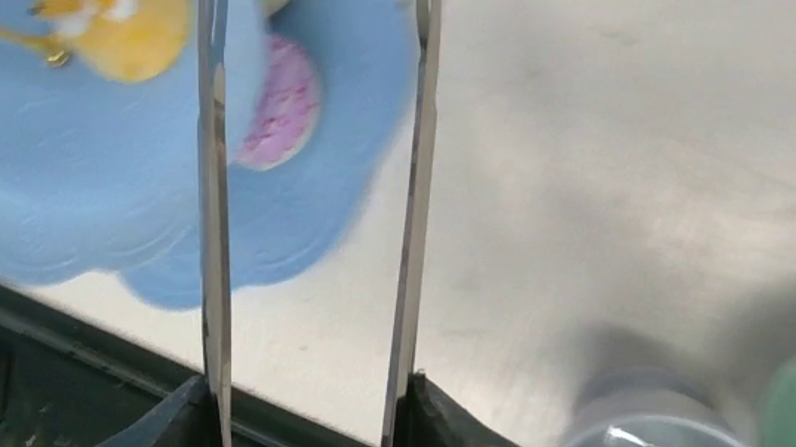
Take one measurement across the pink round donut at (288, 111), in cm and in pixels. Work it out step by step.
Physical size: about 6.1 cm
Opposite edges: (269, 167), (301, 47)
Size in pixels = sqrt((301 - 269)^2 + (167 - 47)^2) = 124 px
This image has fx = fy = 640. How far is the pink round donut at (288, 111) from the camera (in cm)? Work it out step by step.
Distance = focal length * physical size / size in pixels = 640 * 6.1 / 124 = 31.5 cm
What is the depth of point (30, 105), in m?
0.28
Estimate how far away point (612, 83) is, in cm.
28.4
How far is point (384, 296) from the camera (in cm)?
34.8
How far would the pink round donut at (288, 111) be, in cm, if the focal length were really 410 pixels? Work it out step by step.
Distance = focal length * physical size / size in pixels = 410 * 6.1 / 124 = 20.2 cm
